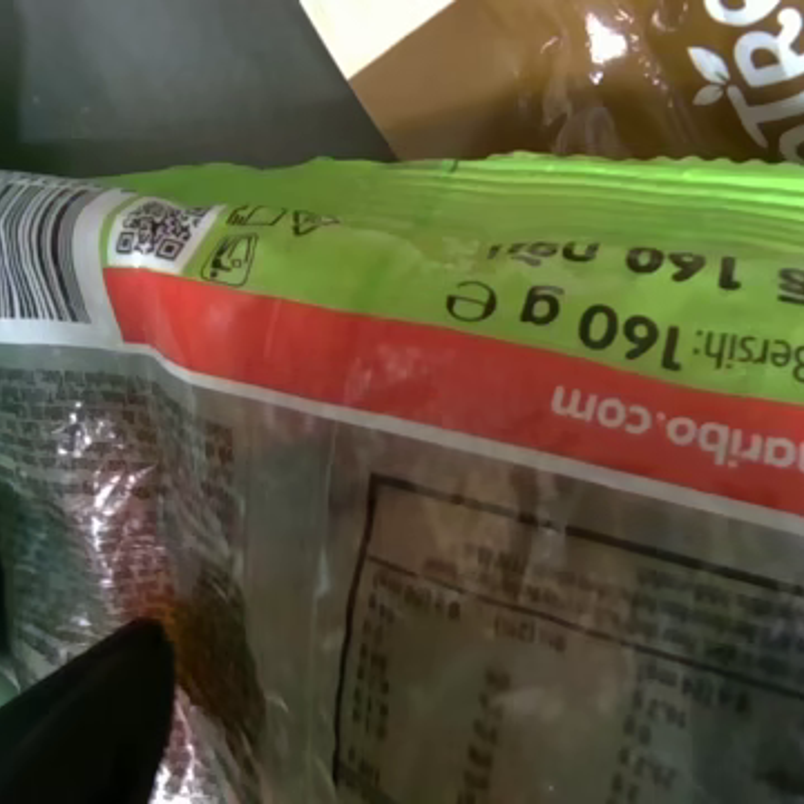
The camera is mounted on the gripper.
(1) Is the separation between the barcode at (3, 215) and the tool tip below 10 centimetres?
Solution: yep
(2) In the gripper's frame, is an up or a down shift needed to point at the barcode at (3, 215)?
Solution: up
